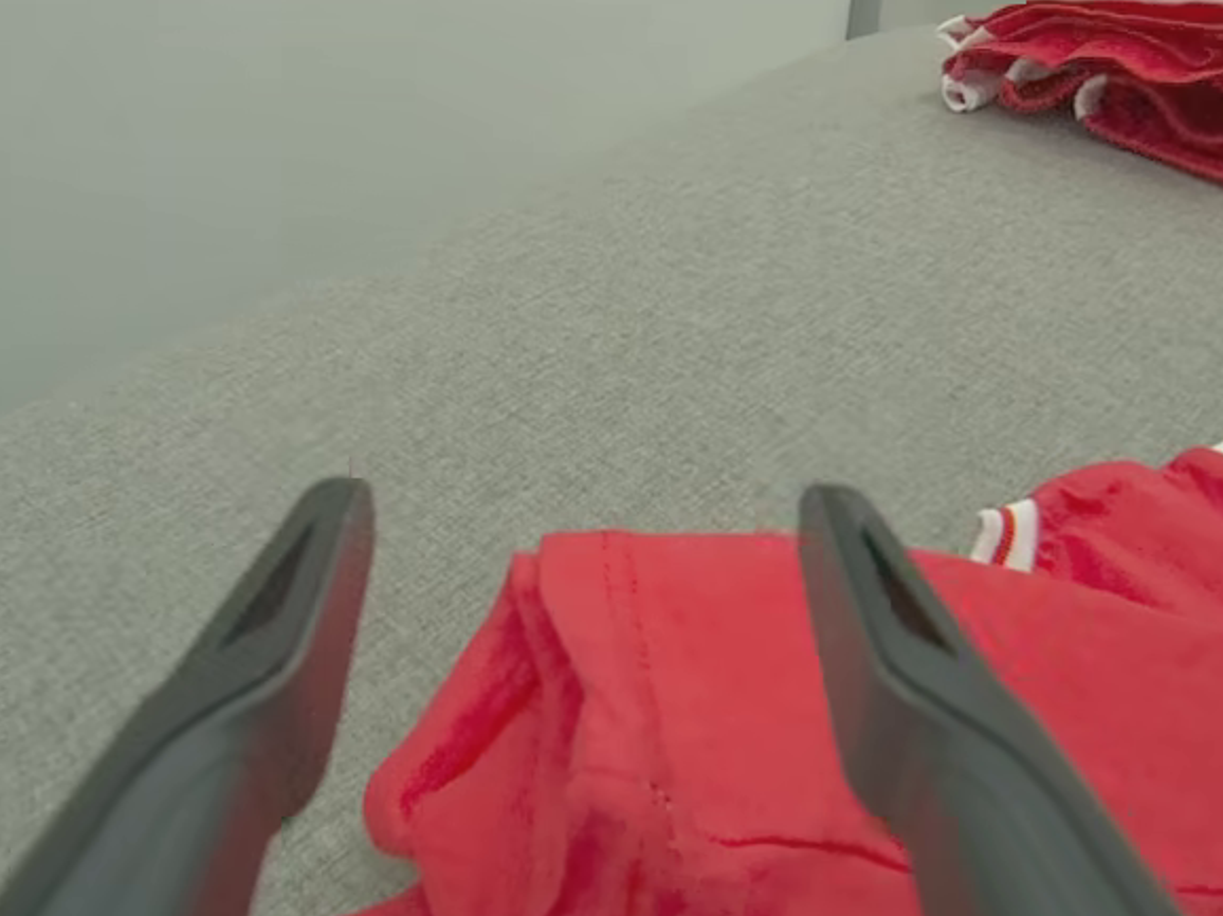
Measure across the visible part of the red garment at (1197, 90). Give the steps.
Physical size ~ 6.0 cm
Edges: (1196, 2), (1198, 174)
Apparent size = sqrt((1198 - 1196)**2 + (174 - 2)**2) = 172 px
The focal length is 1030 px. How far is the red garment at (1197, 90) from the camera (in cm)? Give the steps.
Distance = focal length * physical size / apparent size = 1030 * 6.0 / 172 = 35.9 cm
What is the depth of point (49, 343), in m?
0.620
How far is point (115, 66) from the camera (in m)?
0.570
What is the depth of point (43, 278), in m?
0.598
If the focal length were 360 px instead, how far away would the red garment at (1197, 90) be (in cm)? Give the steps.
Distance = focal length * physical size / apparent size = 360 * 6.0 / 172 = 12.6 cm
